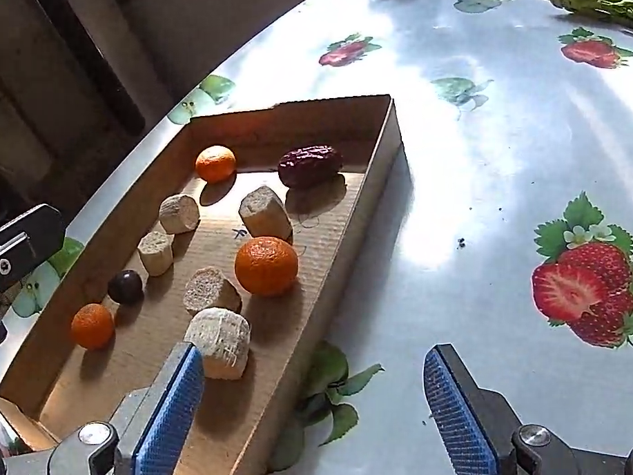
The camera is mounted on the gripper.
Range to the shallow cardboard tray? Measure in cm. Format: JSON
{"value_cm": 25.7}
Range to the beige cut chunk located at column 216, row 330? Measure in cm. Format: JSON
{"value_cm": 20.2}
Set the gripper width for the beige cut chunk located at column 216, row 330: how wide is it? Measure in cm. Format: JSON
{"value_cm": 3.2}
